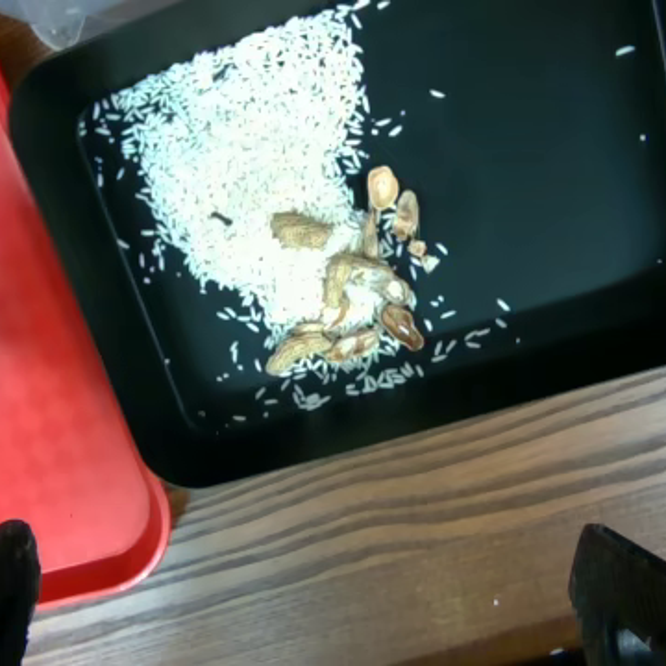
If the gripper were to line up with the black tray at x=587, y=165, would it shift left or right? The black tray at x=587, y=165? right.
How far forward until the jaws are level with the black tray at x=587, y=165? About 7 inches.
